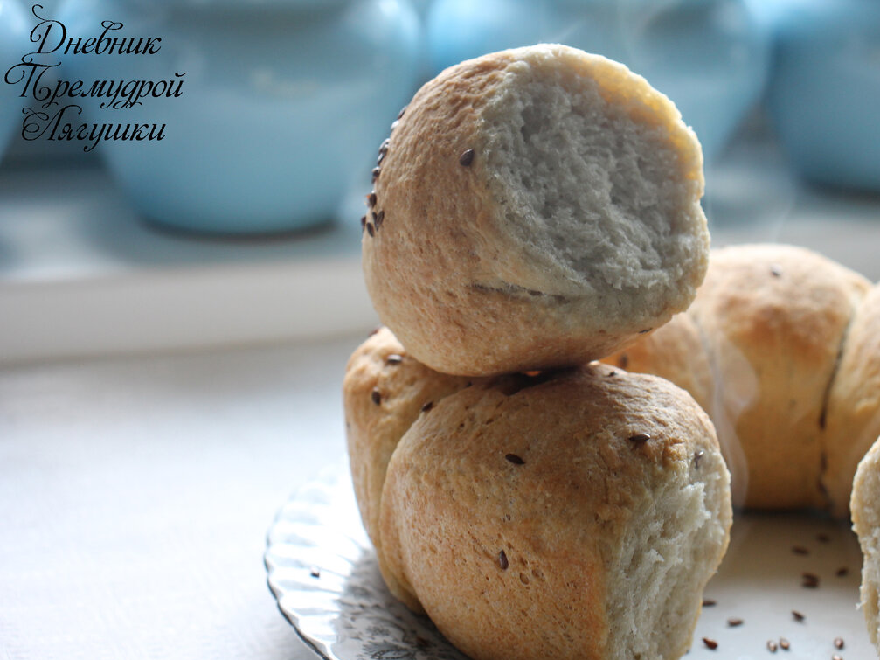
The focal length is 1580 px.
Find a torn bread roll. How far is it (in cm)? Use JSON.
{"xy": [533, 215], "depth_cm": 31.9}
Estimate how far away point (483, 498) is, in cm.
33.5
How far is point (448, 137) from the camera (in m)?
0.324
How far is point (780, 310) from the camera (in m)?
0.436
